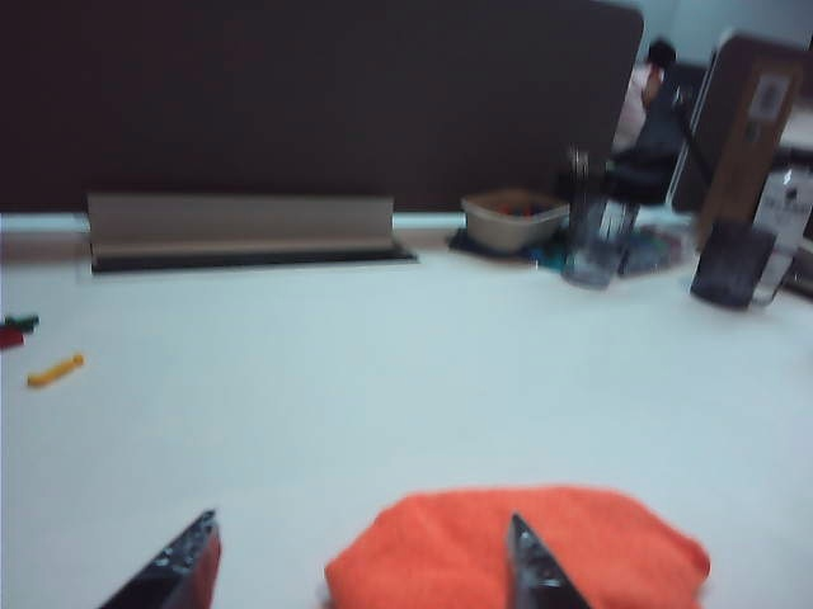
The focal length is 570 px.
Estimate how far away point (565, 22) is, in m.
0.823
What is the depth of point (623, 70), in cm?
90.8
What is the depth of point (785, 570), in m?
0.344
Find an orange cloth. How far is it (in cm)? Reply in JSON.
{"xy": [433, 552], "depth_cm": 30.2}
